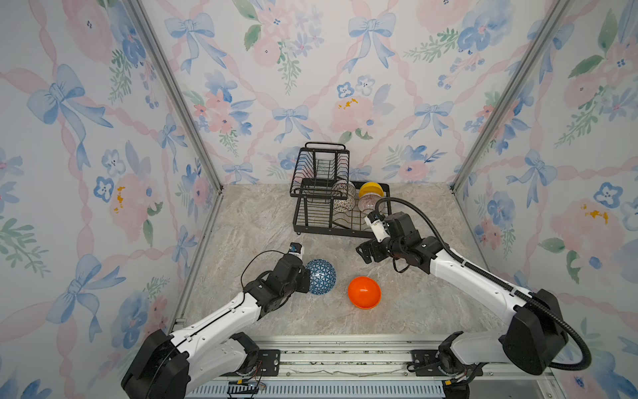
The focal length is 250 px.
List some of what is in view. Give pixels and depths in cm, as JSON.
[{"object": "orange dotted patterned bowl", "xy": [348, 204], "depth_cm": 112.2}, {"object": "black wire dish rack", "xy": [327, 203], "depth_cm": 90.3}]
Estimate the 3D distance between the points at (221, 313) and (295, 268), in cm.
20.0
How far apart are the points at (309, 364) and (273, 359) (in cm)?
11.1
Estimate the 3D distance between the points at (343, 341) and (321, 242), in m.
0.375
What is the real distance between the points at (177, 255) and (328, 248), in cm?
57.2
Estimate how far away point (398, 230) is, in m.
0.647
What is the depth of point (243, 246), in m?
1.016
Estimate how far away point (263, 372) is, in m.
0.734
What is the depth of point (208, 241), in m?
1.053
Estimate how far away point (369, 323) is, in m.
0.831
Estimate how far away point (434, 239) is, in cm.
60.7
